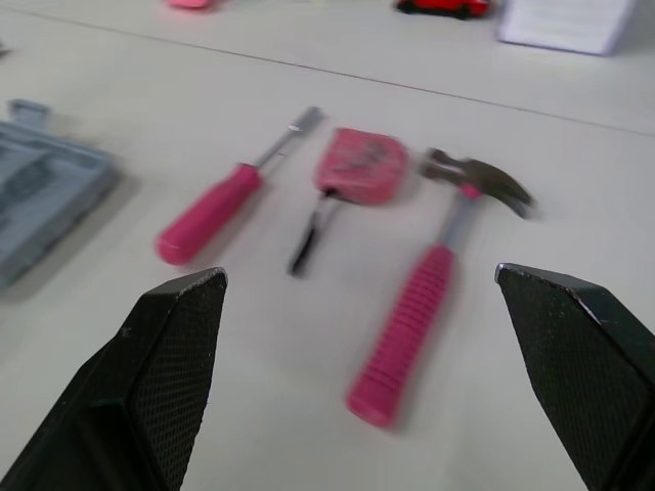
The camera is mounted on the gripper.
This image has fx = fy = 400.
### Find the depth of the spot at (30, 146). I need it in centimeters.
about 31.2 cm

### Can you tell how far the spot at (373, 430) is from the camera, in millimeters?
about 174 mm

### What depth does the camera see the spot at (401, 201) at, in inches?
about 10.3 in

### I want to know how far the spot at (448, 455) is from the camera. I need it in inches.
about 6.2 in

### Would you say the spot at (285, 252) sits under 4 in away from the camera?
nope

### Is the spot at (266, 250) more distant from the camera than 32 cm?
nope

